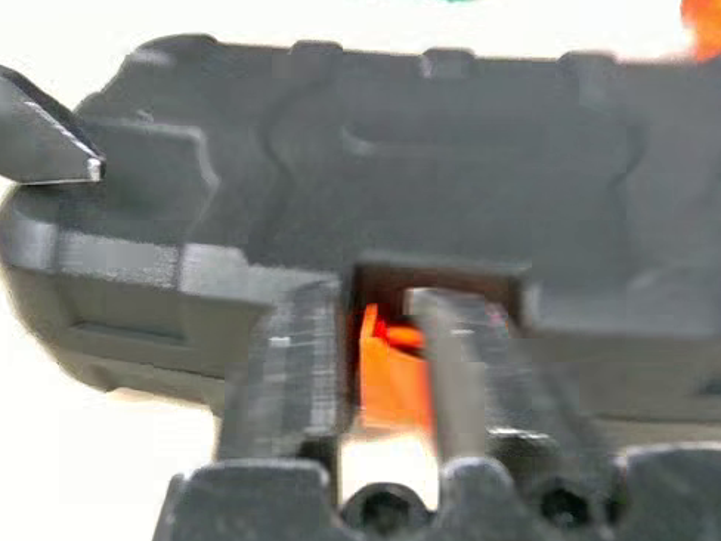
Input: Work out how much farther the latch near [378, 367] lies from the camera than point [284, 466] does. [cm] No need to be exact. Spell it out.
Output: seven centimetres
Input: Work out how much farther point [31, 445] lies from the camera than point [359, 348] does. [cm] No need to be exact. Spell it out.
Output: three centimetres
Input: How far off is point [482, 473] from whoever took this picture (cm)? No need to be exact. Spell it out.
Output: six centimetres
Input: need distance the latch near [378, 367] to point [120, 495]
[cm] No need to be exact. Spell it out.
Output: eight centimetres
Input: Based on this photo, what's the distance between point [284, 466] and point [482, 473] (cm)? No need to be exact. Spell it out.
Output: two centimetres
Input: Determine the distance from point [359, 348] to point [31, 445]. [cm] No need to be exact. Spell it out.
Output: ten centimetres
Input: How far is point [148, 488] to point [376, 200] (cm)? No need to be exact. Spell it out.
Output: ten centimetres
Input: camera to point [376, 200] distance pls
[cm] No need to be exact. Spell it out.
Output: fifteen centimetres
